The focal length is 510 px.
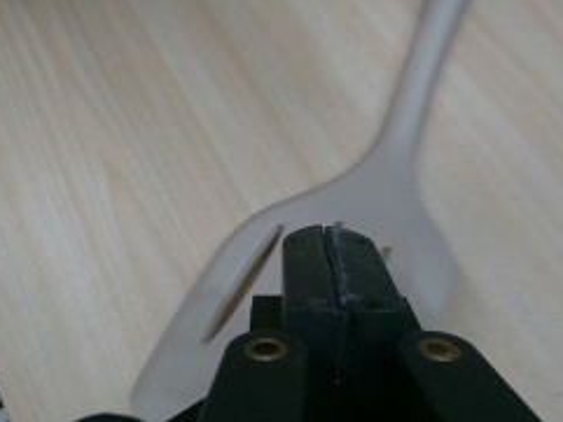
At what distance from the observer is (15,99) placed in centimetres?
20.5

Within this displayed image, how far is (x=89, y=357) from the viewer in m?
0.17

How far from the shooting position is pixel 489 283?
173 mm

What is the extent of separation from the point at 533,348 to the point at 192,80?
0.16 metres

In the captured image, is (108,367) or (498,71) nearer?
(108,367)

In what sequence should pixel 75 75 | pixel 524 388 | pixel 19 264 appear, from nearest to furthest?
pixel 524 388 → pixel 19 264 → pixel 75 75

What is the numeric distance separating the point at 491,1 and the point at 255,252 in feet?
0.47

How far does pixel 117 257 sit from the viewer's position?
7.16 inches

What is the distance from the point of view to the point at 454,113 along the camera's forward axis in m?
0.20

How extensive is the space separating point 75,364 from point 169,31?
0.14 m

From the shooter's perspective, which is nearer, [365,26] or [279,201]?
[279,201]

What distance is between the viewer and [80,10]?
0.714 ft

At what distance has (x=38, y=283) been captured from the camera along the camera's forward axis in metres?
0.18

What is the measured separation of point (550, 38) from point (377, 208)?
0.335 ft

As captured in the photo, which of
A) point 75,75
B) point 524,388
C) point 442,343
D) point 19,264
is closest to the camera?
point 442,343

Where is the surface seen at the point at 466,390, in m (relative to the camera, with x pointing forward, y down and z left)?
(0.057, 0.020, -0.021)

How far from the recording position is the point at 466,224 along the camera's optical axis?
0.18m

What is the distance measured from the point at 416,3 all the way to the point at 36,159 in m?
0.16

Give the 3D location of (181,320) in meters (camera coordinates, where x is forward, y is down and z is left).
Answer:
(0.170, 0.037, 0.034)

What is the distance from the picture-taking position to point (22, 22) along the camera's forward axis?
0.712ft

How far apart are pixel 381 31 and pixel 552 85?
6.9 cm

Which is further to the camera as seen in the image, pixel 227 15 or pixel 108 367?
pixel 227 15

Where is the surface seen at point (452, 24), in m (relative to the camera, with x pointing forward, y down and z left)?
(0.196, -0.071, -0.065)
